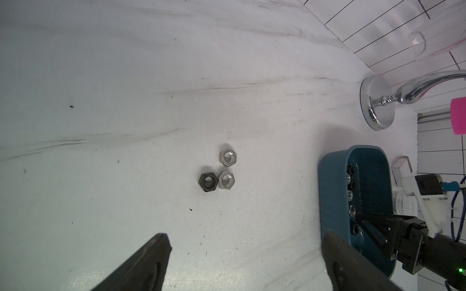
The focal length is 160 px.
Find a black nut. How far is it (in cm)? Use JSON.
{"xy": [206, 175], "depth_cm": 22.5}
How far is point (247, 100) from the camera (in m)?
0.277
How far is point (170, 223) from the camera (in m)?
0.207
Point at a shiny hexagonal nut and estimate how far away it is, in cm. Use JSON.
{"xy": [227, 155], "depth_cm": 24.9}
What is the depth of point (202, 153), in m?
0.233
